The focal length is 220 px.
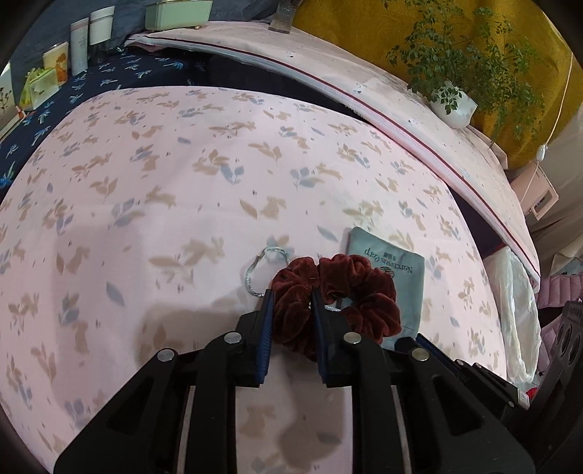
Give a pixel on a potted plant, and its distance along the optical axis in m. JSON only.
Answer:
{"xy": [452, 106], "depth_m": 0.474}

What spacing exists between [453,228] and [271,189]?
0.826 ft

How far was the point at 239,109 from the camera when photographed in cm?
24.1

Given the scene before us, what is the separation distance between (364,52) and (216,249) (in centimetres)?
105.9

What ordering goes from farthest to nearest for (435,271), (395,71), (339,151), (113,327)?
(395,71)
(339,151)
(435,271)
(113,327)

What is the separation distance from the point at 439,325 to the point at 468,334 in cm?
5.7

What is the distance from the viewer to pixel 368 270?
0.425ft

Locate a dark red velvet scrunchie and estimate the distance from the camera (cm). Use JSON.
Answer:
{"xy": [339, 292], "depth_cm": 12.1}

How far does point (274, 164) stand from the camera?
0.672 feet

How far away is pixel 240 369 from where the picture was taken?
0.215 ft

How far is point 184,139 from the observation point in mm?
190

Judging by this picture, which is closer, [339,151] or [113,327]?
[113,327]

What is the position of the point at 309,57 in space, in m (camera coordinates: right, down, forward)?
(0.042, -0.429, 0.410)

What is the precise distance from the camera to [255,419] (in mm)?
96

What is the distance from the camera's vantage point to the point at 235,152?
197mm

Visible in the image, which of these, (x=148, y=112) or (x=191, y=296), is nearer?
(x=191, y=296)

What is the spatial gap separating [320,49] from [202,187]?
71.7 cm

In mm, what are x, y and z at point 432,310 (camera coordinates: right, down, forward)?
(130, 68, 171)

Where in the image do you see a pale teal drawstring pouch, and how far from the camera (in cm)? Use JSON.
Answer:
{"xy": [397, 263], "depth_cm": 17.6}

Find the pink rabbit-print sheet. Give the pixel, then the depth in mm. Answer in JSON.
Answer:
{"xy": [182, 204], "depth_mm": 153}

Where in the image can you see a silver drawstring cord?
(255, 270)

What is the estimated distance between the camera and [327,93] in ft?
1.077
